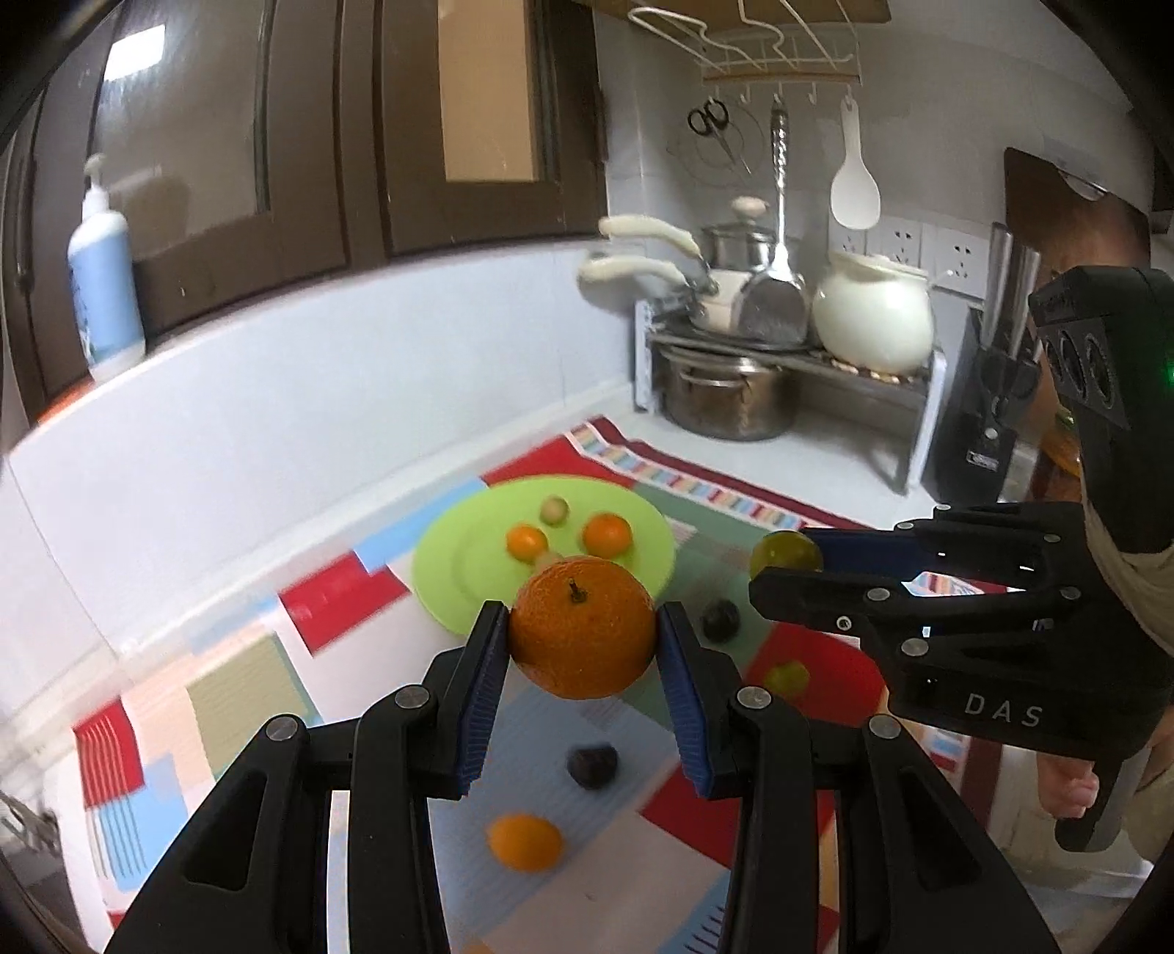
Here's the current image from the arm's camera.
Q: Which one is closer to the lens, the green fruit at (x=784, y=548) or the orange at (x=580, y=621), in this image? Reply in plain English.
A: Measured from the camera, the closer of the green fruit at (x=784, y=548) and the orange at (x=580, y=621) is the orange.
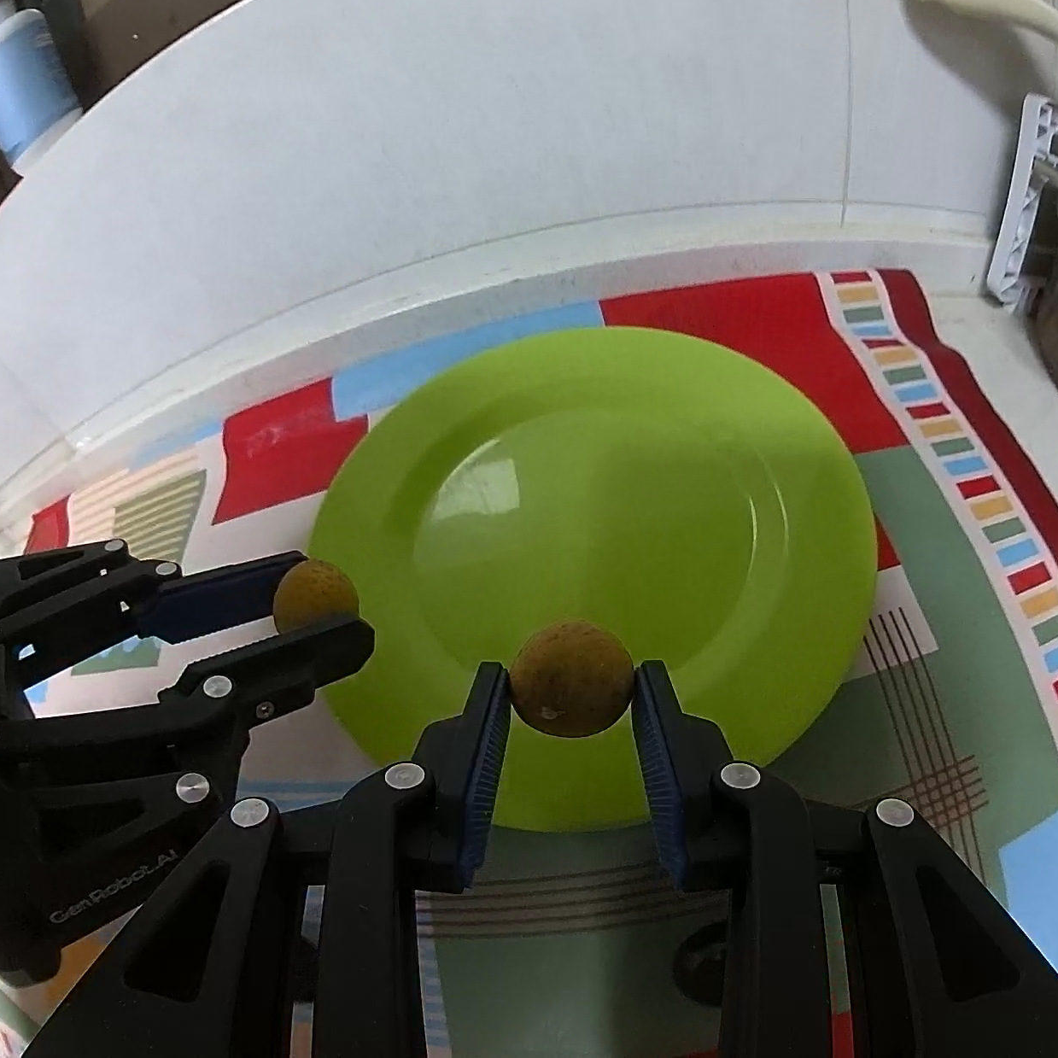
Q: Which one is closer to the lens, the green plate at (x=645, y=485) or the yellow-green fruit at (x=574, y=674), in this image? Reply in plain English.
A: Measured from the camera, the closer of the green plate at (x=645, y=485) and the yellow-green fruit at (x=574, y=674) is the yellow-green fruit.
